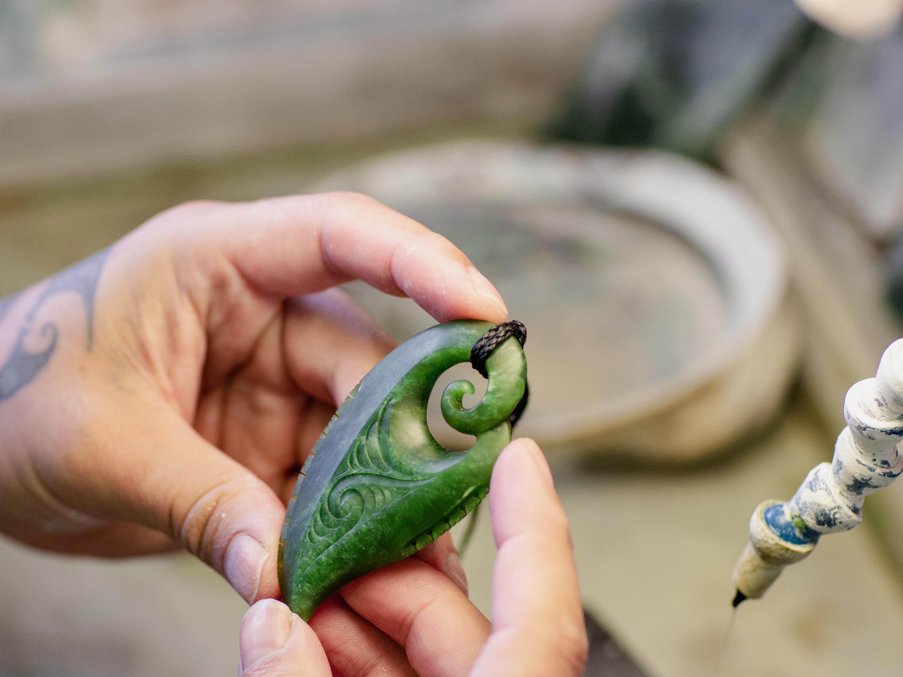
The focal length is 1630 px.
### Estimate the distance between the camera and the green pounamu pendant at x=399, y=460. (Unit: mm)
323 mm

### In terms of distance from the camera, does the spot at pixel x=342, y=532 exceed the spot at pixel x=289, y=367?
no

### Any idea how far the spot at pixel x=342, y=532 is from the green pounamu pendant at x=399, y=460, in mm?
19 mm

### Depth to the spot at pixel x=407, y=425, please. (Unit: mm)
327 mm

